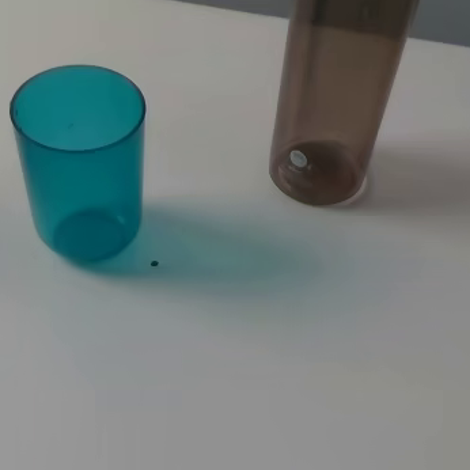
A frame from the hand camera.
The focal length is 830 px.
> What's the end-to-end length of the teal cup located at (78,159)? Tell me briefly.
Around 11.1 centimeters, longest side.
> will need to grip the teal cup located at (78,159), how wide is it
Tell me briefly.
Around 6.4 centimeters, I'd say.
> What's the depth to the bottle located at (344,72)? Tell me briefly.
Somewhere near 44.6 centimeters.
